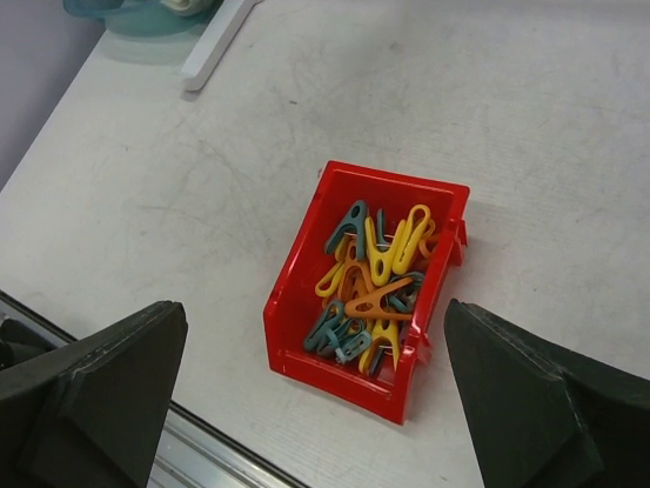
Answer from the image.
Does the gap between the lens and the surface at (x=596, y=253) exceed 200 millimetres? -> Yes.
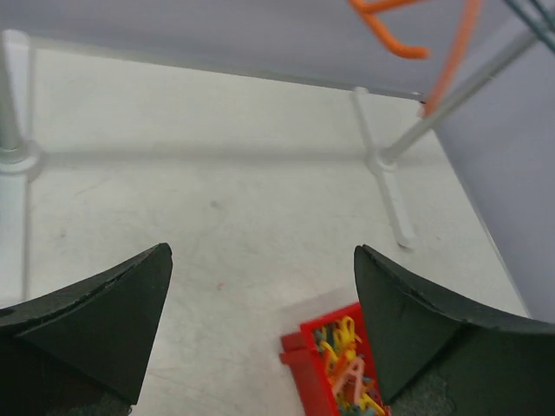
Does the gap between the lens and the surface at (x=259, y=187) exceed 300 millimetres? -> Yes.
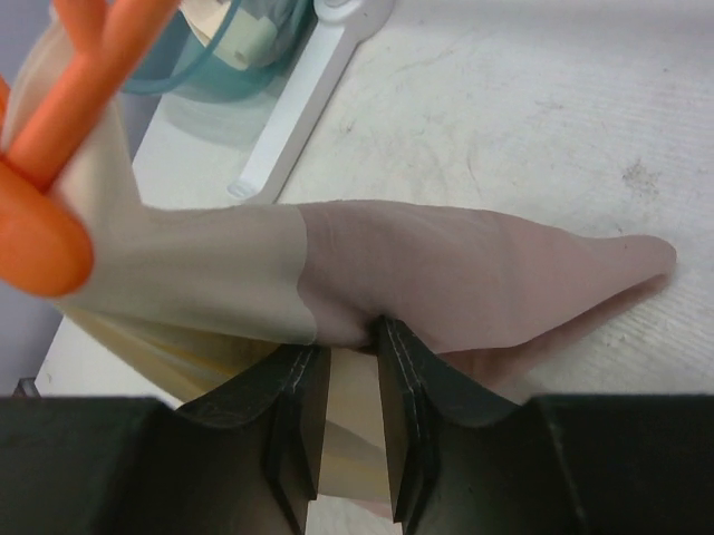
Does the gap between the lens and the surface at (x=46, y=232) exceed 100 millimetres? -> No.
